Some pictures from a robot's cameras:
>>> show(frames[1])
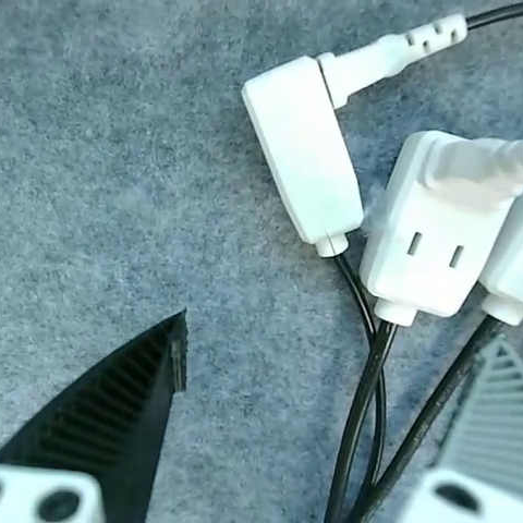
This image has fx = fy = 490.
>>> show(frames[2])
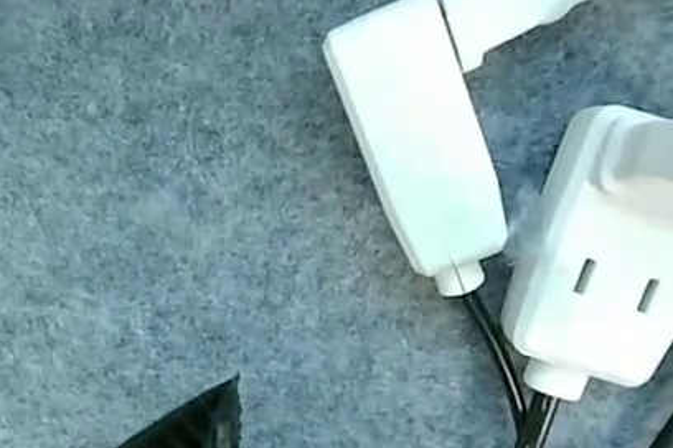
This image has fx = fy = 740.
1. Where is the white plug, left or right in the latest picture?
right
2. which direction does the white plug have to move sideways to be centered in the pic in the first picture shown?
left
